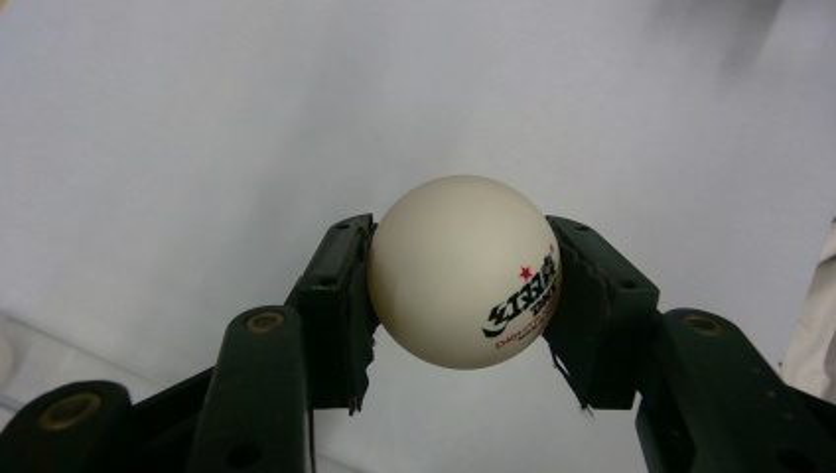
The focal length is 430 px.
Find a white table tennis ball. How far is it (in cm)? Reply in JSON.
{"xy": [462, 274], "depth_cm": 7.9}
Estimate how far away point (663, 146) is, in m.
0.249
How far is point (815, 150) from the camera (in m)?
0.248
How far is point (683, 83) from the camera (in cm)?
25.2
